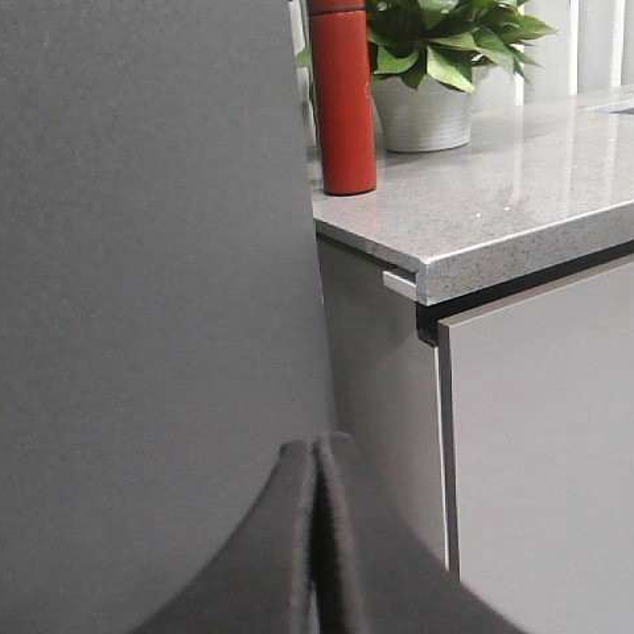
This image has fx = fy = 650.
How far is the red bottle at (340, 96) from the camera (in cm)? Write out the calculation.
True size ≈ 6.6 cm
Edge pixels: (315, 98), (369, 94)
Size in the image = sqrt((369 - 315)^2 + (98 - 94)^2) = 54 px
Depth = focal length * true size / size in the image = 650 * 6.6 / 54 = 79.4 cm
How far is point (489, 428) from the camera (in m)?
0.688
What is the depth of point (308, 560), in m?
0.079
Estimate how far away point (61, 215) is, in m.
0.401
